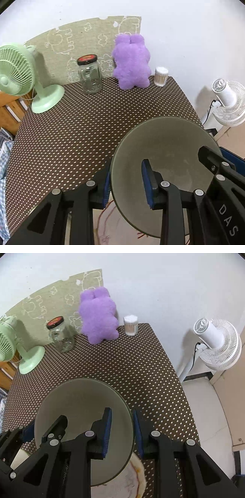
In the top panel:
Relative to the camera, the spot at [75, 94] is deeper than the dotted counter at [81, 128] by 10 cm.
In camera coordinates, the spot at [37, 103] has a depth of 38 cm.
The spot at [71, 89] has a depth from the camera of 45 cm.
Of the spot at [168, 159] and the spot at [43, 194], the one nearer the lens is the spot at [168, 159].
Checking the spot at [135, 182] against the spot at [58, 147], the farther from the camera turns out to be the spot at [58, 147].
distance from the spot at [135, 182] to the dotted counter at [81, 128] is roughly 25 cm
